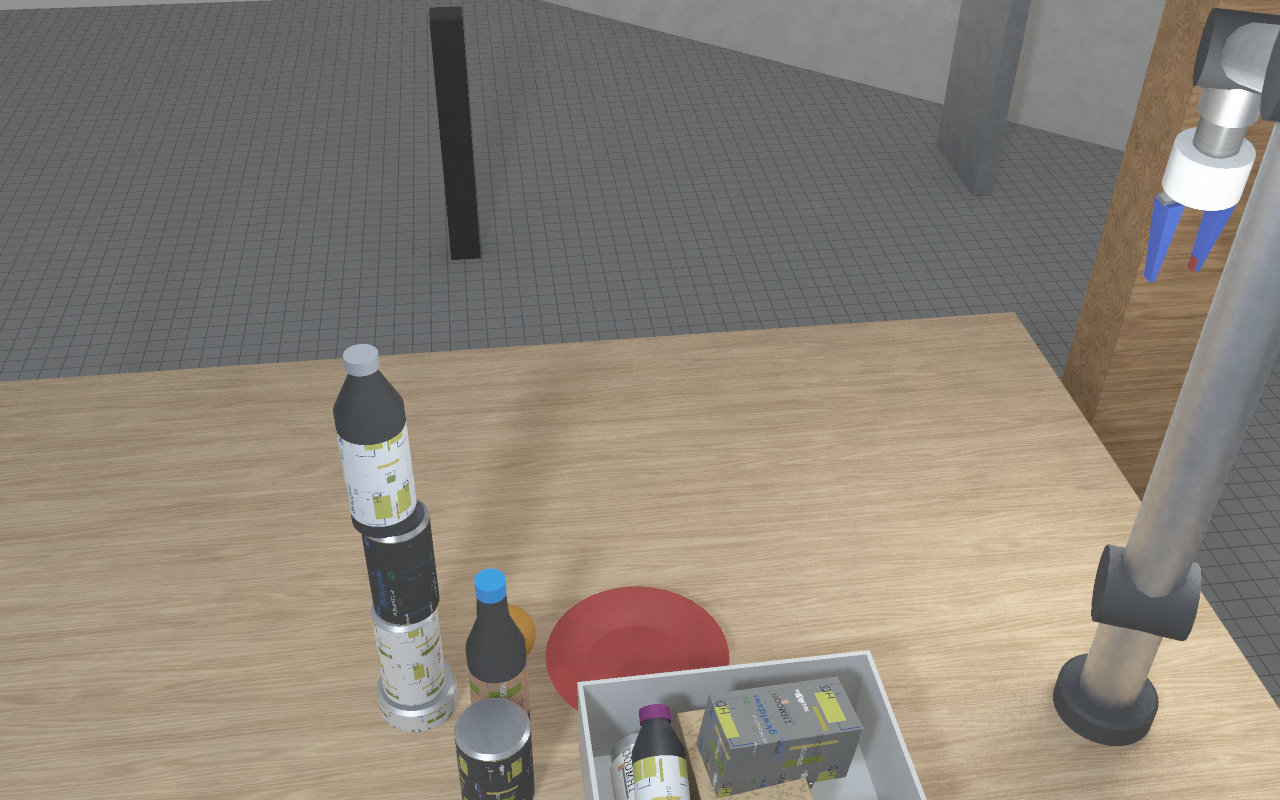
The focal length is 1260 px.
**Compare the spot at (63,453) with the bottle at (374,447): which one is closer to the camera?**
Going with the bottle at (374,447).

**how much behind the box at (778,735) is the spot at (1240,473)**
Roughly 1.73 m farther from the camera.

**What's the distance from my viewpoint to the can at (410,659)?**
Somewhere near 1.28 m.

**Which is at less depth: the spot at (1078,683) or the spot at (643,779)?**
Closer: the spot at (643,779)

